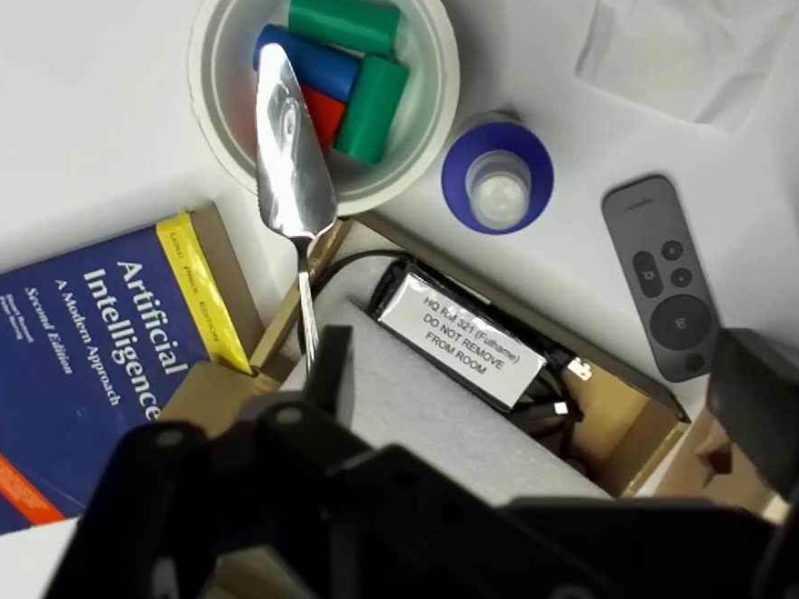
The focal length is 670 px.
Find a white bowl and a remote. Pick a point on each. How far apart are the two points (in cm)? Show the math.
White bowl: pixel (222, 64), depth ≈ 38.9 cm
Remote: pixel (642, 206), depth ≈ 42.6 cm
Gap in the image plane ≈ 27.0 cm
Depth gap = 42.6 - 38.9 = 3.7 cm
Distance = sqrt(gap in the image plane^2 + depth gap^2) = sqrt(27.0^2 + 3.7^2) = 27.3 cm
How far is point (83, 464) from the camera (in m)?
0.478
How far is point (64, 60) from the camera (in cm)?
44.4
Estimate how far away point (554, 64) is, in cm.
41.2
